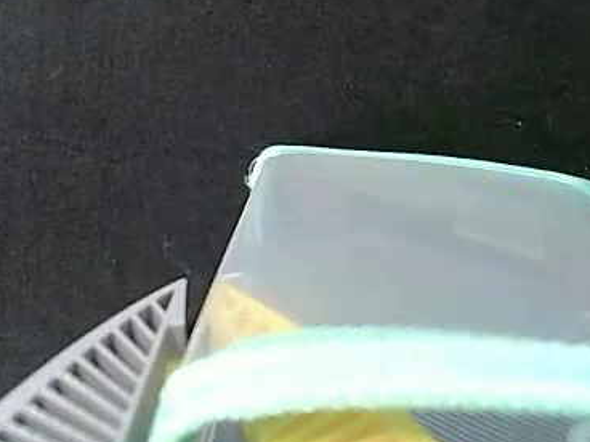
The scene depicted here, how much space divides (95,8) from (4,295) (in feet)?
0.351

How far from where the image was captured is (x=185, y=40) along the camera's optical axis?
254 mm

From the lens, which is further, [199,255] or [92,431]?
[199,255]

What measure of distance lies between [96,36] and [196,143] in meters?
0.052

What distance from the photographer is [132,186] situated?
25.5 cm

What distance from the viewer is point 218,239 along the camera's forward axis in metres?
0.258

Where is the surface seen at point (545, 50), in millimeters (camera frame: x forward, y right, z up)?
(265, 89, 61)

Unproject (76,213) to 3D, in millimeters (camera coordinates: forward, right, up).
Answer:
(254, -78, 2)

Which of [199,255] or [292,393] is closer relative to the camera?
[292,393]

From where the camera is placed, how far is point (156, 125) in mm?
255

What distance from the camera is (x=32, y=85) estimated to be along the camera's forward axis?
251mm

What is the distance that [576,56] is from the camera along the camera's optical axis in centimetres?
26.6

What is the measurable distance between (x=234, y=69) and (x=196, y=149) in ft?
0.104

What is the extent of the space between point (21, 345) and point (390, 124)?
15.3 centimetres

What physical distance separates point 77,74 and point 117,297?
0.264 ft

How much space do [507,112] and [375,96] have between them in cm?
4.7

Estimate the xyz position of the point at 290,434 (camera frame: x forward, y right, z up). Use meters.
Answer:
(0.091, -0.001, -0.026)

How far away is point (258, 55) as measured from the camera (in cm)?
25.7

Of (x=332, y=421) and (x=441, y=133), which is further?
(x=441, y=133)

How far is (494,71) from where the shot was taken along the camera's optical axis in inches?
10.38

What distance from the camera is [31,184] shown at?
9.93 inches
